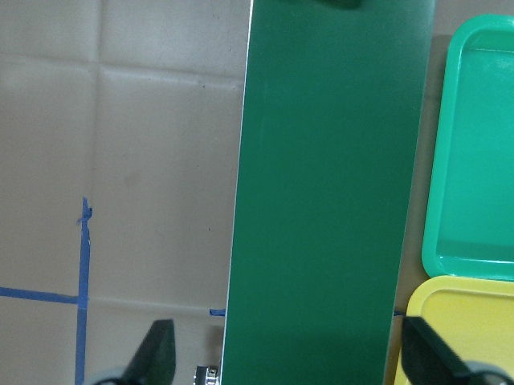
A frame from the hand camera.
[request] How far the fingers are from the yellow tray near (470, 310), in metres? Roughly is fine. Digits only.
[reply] 0.33
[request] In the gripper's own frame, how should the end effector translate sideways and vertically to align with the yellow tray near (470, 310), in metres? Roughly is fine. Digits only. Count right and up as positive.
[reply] 0.22, -0.09
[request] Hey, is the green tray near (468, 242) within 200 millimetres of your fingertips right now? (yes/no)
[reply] no
